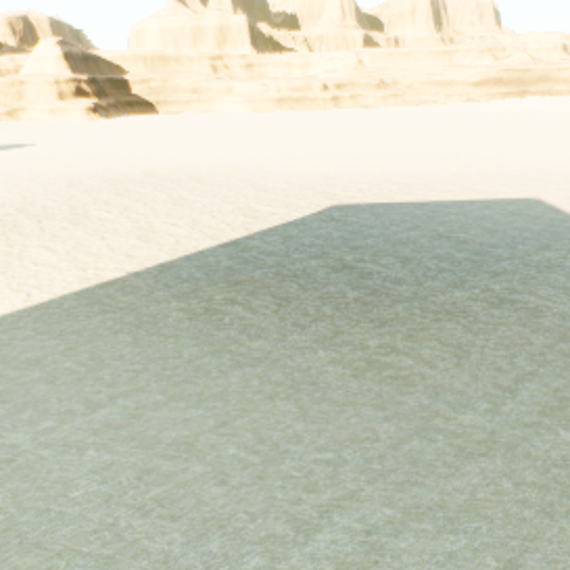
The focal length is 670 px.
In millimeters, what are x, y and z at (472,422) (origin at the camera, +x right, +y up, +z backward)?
(2192, -1608, -7549)

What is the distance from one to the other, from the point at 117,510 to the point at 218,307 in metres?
5.99

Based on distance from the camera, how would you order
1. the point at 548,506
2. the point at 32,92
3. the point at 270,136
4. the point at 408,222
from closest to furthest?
the point at 548,506
the point at 408,222
the point at 270,136
the point at 32,92

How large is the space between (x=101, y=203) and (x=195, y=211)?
164 inches

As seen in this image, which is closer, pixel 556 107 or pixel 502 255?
pixel 502 255

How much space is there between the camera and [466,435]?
728 cm

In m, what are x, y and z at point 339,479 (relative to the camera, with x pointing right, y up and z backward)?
(0.56, -1.96, -6.60)

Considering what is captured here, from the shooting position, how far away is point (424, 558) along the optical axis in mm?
5398

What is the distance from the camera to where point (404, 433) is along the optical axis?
7406 mm

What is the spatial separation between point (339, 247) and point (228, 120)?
6263 centimetres

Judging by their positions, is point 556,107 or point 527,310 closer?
point 527,310

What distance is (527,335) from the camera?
1008cm

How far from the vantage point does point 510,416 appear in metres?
7.64

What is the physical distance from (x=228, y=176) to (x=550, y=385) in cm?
2264

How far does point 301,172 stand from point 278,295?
59.4 ft

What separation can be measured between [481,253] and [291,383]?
777 centimetres

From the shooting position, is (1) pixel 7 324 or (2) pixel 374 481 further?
(1) pixel 7 324

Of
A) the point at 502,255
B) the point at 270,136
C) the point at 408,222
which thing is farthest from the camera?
the point at 270,136

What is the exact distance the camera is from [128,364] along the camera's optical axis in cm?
974

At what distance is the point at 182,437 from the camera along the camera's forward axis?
7598 mm

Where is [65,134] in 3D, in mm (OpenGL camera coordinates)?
(-18841, 12888, -60085)

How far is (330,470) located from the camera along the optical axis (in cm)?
676

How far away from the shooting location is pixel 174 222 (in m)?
19.9
